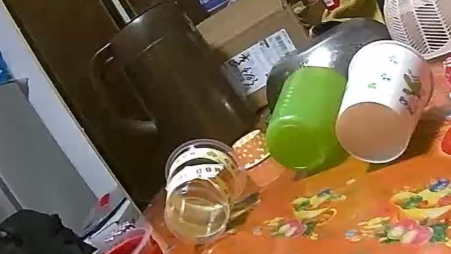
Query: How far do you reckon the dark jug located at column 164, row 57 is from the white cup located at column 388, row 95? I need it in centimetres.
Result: approx 50.5 centimetres
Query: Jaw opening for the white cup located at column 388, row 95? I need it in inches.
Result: That'd be about 2.2 inches.
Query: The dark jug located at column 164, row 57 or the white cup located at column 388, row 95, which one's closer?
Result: It's the white cup.
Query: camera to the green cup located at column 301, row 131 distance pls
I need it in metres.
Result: Depth: 0.397 metres.
